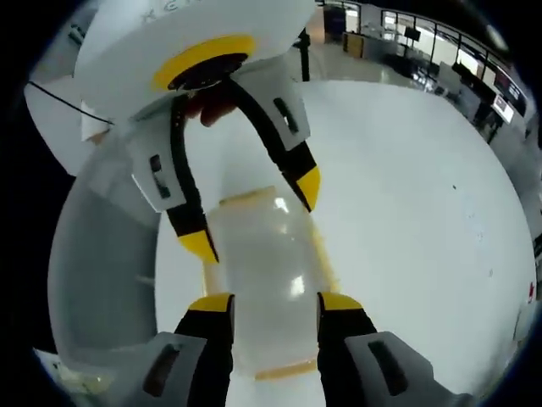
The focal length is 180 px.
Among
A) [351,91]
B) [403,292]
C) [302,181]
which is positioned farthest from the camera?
[351,91]

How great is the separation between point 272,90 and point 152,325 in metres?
0.338

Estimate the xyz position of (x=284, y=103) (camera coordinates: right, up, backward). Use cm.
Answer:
(0.6, 6.0, -9.0)

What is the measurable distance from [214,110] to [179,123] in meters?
0.034

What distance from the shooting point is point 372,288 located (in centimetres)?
18.4

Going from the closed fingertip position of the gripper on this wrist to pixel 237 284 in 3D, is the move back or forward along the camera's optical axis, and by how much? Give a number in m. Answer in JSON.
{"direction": "forward", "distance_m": 0.082}

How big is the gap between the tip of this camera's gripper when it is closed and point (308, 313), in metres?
0.091

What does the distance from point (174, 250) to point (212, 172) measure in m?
0.154

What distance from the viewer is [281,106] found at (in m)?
0.091

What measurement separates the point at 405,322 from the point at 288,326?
0.156 metres

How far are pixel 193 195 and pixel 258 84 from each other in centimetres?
7.5

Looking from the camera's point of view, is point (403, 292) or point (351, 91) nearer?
point (403, 292)

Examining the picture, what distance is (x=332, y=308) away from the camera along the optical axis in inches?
3.20

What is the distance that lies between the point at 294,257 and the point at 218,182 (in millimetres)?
178

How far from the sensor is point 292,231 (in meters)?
0.235

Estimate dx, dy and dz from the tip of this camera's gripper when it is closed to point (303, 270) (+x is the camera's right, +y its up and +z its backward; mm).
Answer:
(25, -20, -82)

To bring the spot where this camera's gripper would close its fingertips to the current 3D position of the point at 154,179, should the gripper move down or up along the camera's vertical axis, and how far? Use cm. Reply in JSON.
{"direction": "up", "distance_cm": 7.2}

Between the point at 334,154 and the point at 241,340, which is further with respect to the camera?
the point at 334,154

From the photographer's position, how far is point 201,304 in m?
0.080

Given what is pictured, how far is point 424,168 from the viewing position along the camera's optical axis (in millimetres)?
263

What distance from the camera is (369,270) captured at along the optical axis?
19.6 centimetres

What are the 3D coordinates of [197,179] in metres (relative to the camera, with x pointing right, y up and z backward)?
(-0.141, 0.055, -0.308)

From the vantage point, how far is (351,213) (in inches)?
9.42

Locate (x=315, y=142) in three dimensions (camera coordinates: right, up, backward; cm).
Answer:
(7.8, 12.7, -31.9)

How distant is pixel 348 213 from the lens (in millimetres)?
240

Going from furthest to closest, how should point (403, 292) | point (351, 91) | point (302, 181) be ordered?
point (351, 91)
point (403, 292)
point (302, 181)

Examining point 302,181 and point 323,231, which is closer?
point 302,181
